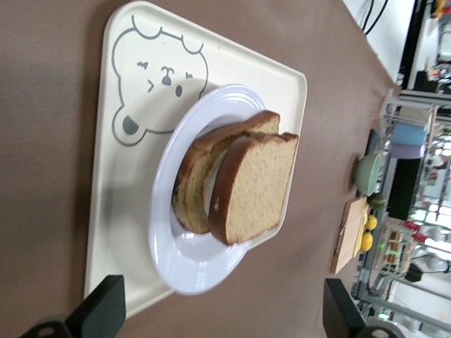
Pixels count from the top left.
Prompt: In the image from the wrist camera, what shift lines the gripper up on the slice @ (254,175)?
A. 0.7 inches right, then 1.6 inches down
B. 0.7 inches right, then 1.6 inches up
Response: B

Prompt: Whether the plate @ (194,262) is to the gripper's right.
A. No
B. Yes
Response: A

Prompt: how far ahead along the gripper direction is the plate @ (194,262)
A. 7.3 inches
B. 3.8 inches
Response: A

